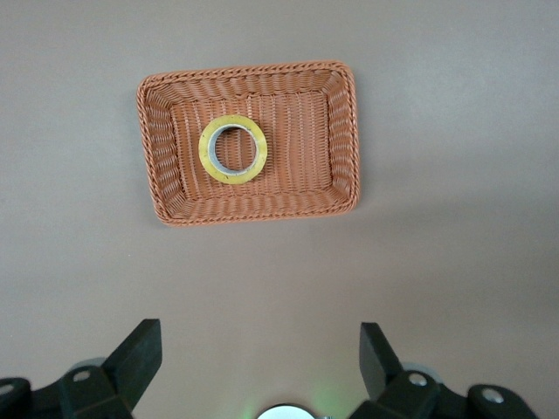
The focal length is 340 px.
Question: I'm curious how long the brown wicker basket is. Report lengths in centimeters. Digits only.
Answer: 34.5

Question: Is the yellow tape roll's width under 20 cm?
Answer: Yep.

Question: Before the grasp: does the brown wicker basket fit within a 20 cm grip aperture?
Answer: Nope.

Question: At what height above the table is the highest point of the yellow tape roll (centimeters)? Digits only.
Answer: 6.0

